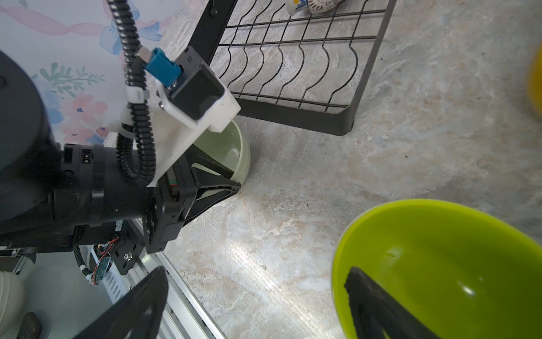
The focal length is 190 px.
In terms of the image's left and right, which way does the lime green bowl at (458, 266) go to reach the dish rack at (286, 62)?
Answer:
left
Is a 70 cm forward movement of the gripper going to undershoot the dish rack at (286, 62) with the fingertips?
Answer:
no
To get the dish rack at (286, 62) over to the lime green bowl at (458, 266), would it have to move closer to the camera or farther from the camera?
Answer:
closer
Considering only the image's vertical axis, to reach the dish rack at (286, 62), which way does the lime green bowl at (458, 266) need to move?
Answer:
up
